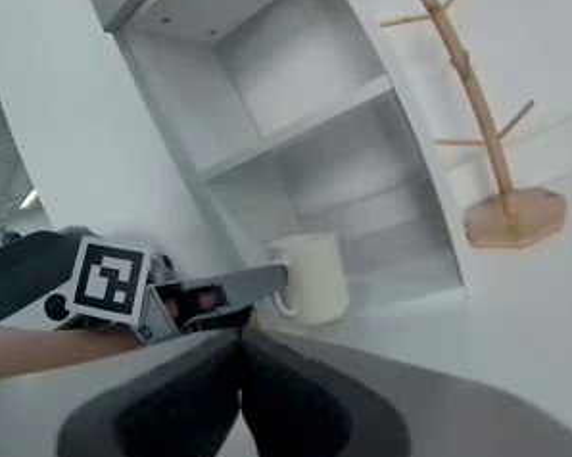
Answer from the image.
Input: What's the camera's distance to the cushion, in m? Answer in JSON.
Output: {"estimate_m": null}
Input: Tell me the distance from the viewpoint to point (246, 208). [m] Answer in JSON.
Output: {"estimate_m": 0.451}
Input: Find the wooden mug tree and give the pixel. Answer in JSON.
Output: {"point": [513, 216]}
